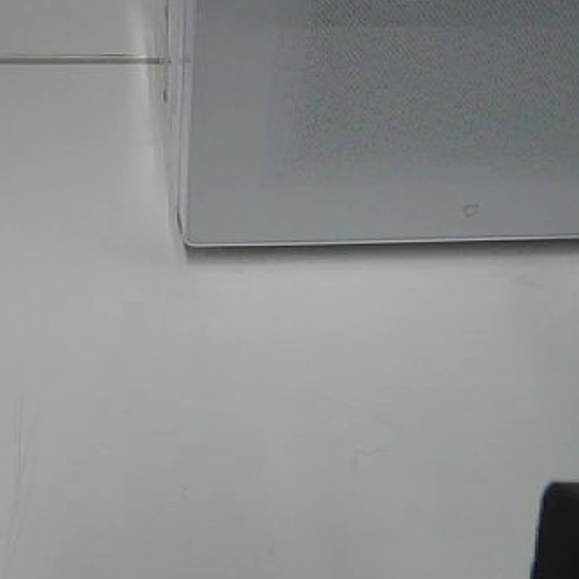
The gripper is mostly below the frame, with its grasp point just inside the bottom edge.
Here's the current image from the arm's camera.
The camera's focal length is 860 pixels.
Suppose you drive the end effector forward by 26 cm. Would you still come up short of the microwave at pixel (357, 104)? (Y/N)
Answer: Y
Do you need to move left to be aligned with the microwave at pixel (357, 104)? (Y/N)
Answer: N
